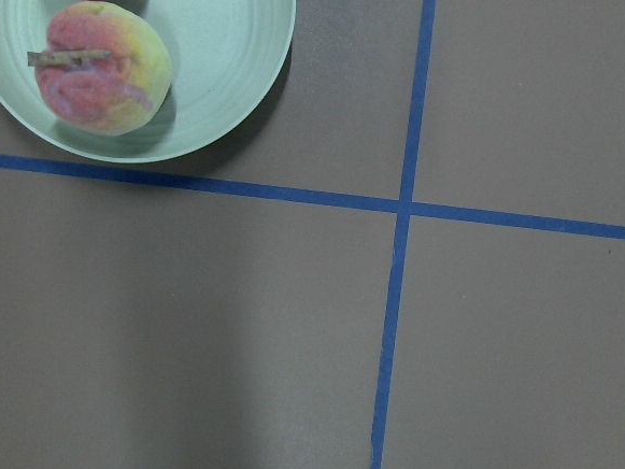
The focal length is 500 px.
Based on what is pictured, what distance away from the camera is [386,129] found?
38.5 cm

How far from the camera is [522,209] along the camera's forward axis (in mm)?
392

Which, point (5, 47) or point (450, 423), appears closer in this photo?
point (5, 47)

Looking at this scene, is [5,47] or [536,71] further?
[536,71]

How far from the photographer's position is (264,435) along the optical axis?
1.256ft

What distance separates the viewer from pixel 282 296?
38.2 cm

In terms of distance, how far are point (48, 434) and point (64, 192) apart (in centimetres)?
18.4

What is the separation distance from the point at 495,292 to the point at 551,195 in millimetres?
89

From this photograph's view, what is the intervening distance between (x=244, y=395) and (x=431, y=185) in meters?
0.218

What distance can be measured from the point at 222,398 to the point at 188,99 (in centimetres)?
22.8

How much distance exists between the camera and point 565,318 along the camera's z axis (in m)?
0.395

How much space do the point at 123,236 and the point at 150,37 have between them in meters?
0.145

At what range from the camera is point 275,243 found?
381mm

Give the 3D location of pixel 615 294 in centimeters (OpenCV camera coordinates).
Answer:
(24.3, 4.8, 39.7)

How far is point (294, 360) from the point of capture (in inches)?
15.09

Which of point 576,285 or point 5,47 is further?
point 576,285

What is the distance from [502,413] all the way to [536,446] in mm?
39

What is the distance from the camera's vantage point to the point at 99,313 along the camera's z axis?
1.229 feet

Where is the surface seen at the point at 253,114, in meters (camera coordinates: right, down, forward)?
(-0.045, -0.091, 0.379)

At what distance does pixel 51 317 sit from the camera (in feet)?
1.222

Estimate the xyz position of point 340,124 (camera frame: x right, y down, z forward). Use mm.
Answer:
(22, -85, 383)
